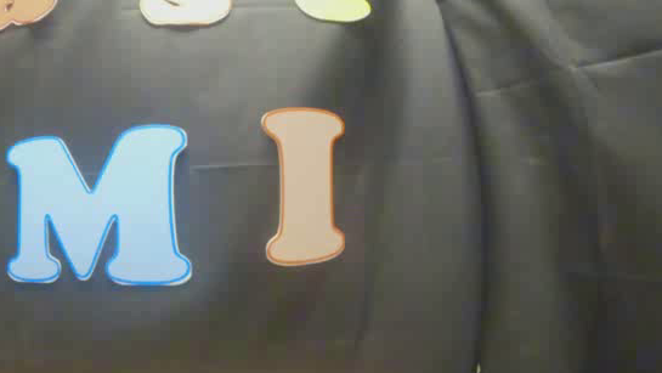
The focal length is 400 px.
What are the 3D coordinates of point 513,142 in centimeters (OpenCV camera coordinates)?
(34.4, -10.1, 68.4)

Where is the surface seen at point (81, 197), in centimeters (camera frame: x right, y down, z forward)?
(-38.8, 0.9, 54.6)

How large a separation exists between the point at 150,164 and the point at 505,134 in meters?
0.629

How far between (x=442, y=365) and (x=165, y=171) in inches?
25.74

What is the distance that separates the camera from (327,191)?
672 millimetres

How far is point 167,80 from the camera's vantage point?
2.056 feet

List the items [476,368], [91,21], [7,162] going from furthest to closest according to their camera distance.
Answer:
[476,368]
[91,21]
[7,162]

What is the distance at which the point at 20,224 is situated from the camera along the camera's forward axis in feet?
1.674

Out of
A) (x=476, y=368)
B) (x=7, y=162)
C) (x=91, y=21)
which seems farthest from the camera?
(x=476, y=368)

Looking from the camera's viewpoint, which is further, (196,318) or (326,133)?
(326,133)

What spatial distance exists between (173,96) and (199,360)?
1.665ft

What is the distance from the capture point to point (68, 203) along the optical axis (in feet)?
1.764

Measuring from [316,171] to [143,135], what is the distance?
0.290 meters

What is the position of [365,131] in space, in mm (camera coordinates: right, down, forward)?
(66, -111, 723)

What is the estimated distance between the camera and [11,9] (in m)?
0.570

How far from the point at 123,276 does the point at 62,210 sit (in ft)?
0.528

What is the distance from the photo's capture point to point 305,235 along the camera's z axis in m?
0.650

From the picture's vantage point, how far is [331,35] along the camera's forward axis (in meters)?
0.736

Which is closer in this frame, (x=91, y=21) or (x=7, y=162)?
(x=7, y=162)

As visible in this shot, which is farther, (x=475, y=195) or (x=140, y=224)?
(x=475, y=195)

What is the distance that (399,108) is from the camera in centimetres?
73.0

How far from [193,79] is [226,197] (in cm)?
23.9

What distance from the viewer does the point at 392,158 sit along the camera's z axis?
712 mm
